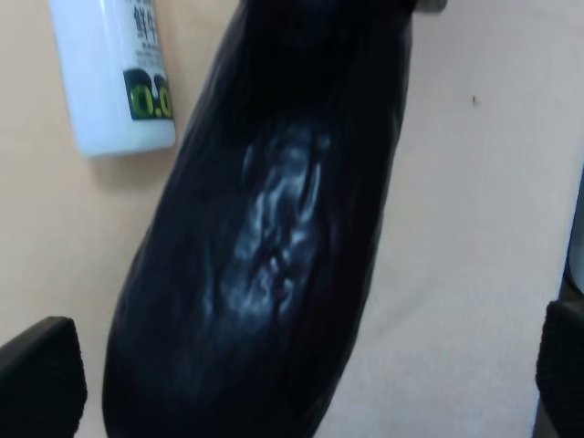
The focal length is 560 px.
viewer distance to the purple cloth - Purple cloth not found
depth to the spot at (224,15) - 32.9 centimetres
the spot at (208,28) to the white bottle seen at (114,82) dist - 7.6 centimetres
